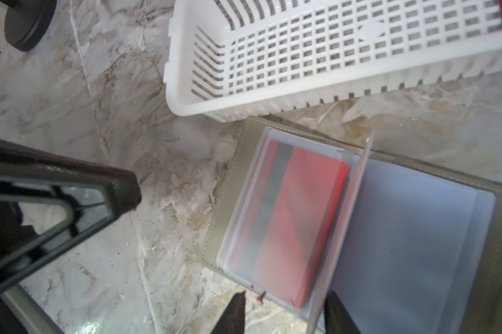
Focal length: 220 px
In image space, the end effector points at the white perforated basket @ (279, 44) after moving up.
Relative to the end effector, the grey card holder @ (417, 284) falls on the right.
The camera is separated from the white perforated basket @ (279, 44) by eighteen centimetres.
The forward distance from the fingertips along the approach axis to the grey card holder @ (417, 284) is two centimetres.
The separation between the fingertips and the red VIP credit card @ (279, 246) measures five centimetres.
